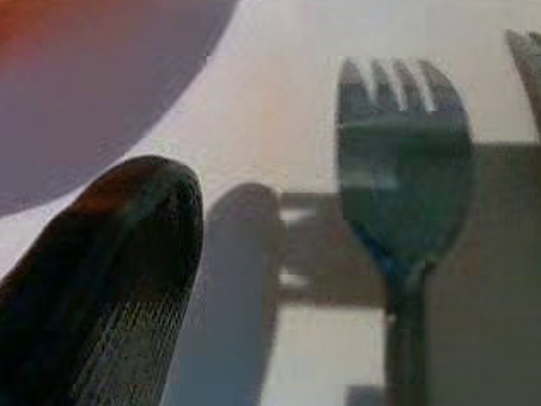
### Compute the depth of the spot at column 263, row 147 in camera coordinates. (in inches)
5.8 inches

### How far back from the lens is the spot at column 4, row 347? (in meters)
0.067 meters

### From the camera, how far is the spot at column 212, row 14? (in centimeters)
17.1 centimeters

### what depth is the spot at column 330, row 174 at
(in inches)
5.6 inches

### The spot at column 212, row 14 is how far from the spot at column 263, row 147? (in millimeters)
44 millimeters

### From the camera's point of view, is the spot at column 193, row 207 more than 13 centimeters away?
No

